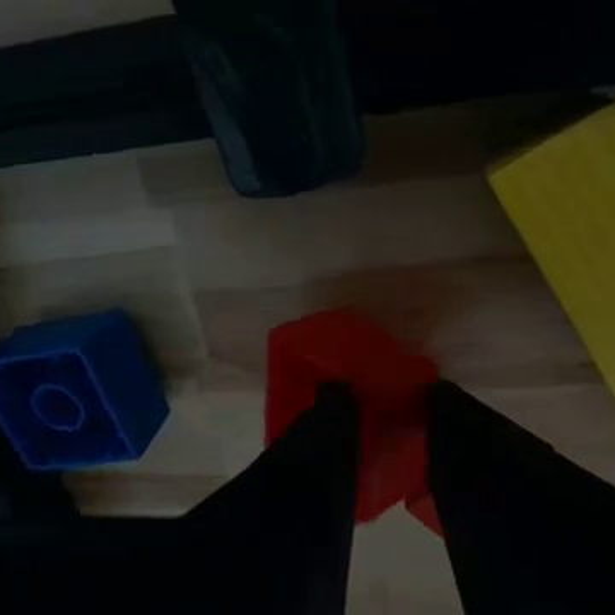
Operator: Which direction would be a mistaken instruction for sliding from the small red block at (385, 363) over to the small blue block at (65, 407) in this image, right or left?
Robot: right
Operator: If a robot asked for the rightmost of the small blue block at (65, 407) and the small red block at (385, 363) picked the small blue block at (65, 407), did it make a mistake?
Robot: yes
